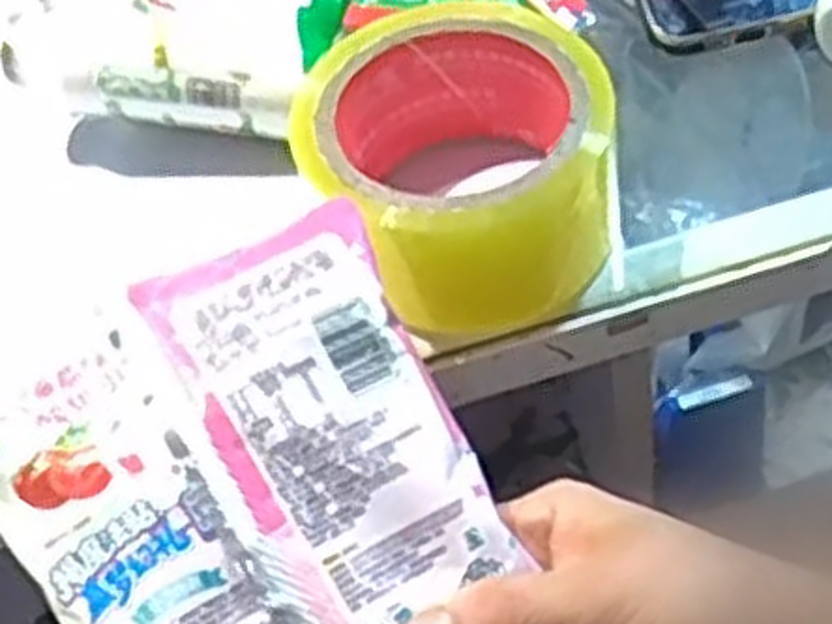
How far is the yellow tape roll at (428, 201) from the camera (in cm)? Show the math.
Edge pixels: (451, 2), (451, 349)
True span ≈ 11.7 cm
Span in pixels = 349 - 2 = 347 px
Focal length ≈ 1270 px
Depth = focal length · true span / span in pixels = 1270 · 11.7 / 347 = 42.8 cm
